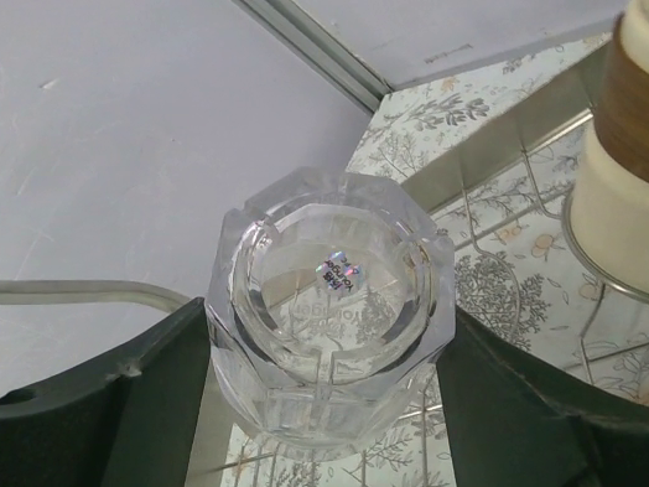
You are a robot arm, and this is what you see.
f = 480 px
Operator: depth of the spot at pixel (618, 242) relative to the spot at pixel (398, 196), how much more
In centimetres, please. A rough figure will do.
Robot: 2 cm
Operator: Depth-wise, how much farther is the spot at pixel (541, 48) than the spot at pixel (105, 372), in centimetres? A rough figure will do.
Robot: 29 cm
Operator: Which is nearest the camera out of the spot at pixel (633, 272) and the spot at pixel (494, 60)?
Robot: the spot at pixel (633, 272)
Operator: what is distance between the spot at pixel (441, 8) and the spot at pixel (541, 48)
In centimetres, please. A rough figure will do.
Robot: 10 cm
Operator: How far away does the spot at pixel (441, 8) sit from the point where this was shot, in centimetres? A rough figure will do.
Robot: 42 cm
